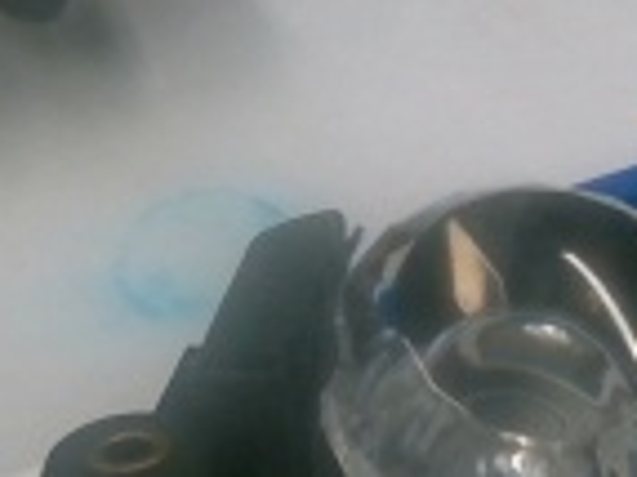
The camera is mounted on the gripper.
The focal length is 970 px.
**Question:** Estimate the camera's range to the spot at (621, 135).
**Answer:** 27.4 cm or so.

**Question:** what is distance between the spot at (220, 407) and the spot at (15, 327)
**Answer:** 17.5 cm

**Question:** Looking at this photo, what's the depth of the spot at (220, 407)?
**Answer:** Approximately 7.7 cm.

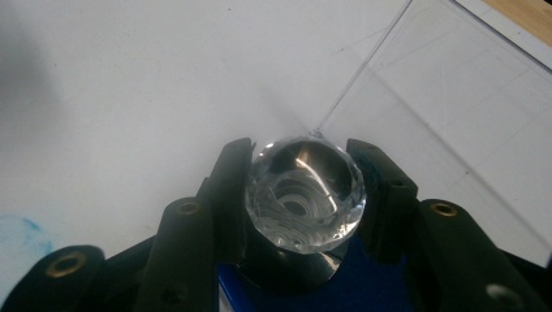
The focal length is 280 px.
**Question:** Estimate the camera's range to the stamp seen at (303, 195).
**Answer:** 8.6 cm or so.

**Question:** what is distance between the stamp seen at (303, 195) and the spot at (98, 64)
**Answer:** 18.3 cm

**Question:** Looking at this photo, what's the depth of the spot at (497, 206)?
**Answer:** Approximately 16.4 cm.

